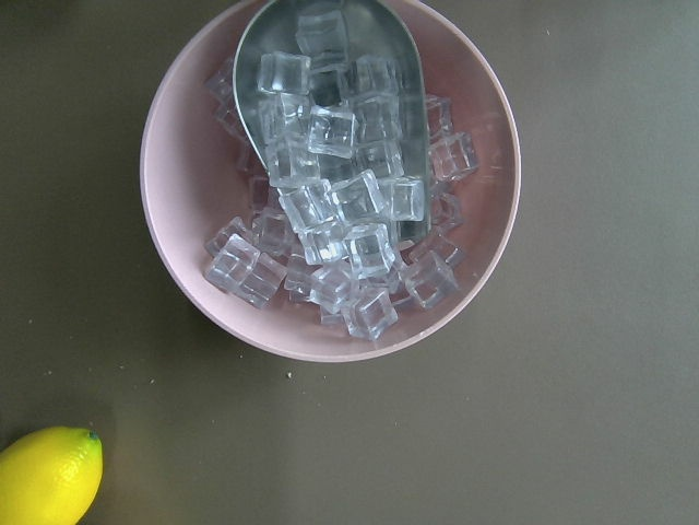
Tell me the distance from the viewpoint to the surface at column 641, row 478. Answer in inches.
14.5 inches

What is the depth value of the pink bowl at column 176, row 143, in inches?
11.3 inches

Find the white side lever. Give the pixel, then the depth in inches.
I'd need a view that shows the white side lever, and this one doesn't.

